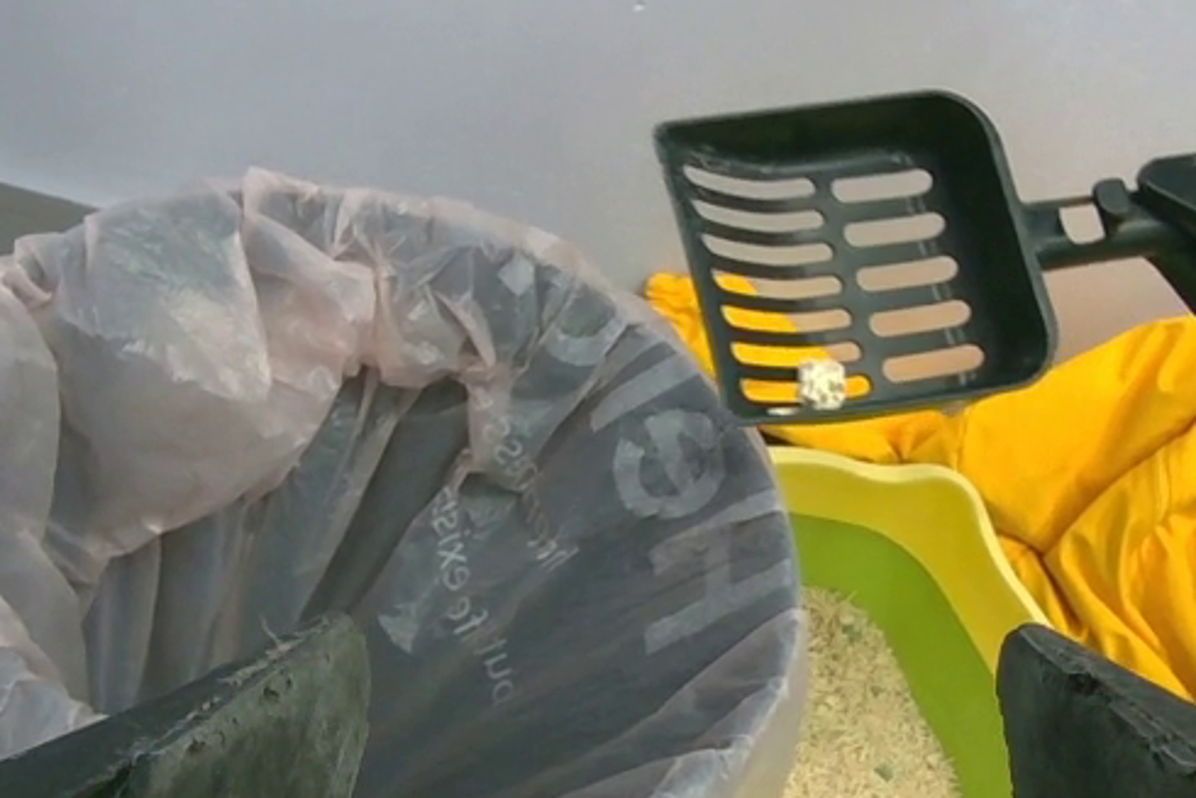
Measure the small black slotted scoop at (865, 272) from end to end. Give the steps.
True size ≈ 9.5 cm
Edges: (821, 106), (901, 408)
Apparent size = √((901 - 821)² + (408 - 106)²) = 312 px
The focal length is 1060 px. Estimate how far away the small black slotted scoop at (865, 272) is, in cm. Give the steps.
Depth = focal length · true size / apparent size = 1060 · 9.5 / 312 = 32.3 cm
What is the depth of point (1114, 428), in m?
0.783
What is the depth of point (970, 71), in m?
0.704
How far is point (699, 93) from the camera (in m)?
0.685
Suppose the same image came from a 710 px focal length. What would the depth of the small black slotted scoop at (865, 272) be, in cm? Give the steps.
Depth = focal length · true size / apparent size = 710 · 9.5 / 312 = 21.6 cm
